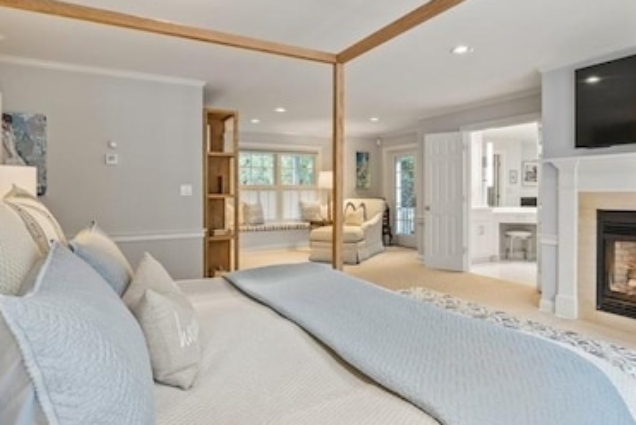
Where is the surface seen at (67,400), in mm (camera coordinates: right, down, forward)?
(-382, 287, 724)

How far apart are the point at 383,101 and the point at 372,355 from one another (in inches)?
196

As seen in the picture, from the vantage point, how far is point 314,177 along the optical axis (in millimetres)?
9206

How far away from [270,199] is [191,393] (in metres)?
7.69

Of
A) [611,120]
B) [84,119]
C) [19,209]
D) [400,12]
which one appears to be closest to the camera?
[19,209]

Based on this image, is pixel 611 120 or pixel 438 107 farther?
pixel 438 107

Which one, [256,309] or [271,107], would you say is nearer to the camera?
[256,309]

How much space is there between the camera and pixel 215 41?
8.39 ft

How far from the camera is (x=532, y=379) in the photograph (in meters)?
1.02

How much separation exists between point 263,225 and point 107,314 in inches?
288

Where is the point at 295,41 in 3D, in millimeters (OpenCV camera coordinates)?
(-168, -1402, 3546)

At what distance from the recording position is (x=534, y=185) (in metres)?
8.79

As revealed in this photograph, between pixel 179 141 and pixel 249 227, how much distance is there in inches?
137

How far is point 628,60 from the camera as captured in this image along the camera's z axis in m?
3.41

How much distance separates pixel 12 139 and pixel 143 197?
1190 millimetres

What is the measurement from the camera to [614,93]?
3526 millimetres

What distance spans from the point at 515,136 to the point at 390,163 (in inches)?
101

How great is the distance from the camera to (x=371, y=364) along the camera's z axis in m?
1.17

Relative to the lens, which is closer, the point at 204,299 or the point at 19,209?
the point at 19,209

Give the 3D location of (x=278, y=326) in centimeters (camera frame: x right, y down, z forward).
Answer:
(-13, 40, 158)

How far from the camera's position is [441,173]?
6.39 metres

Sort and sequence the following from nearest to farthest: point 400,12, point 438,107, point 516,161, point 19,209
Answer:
point 19,209, point 400,12, point 438,107, point 516,161

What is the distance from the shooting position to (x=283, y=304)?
1.76 meters
